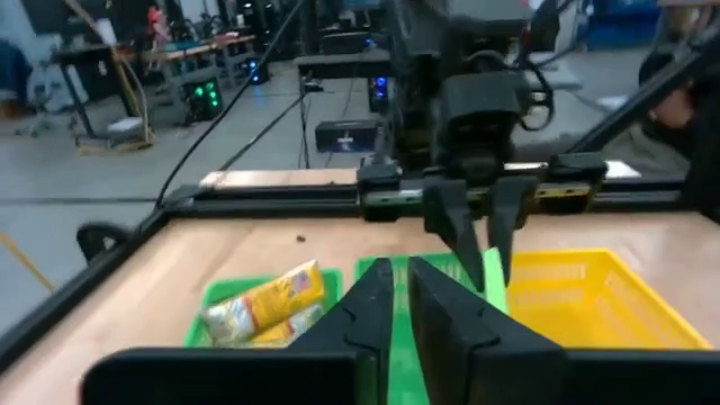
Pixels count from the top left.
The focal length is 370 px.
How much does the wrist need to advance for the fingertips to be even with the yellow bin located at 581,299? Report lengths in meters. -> 0.185 meters.
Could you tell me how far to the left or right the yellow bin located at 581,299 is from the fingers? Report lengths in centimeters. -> 18.8 centimeters right.
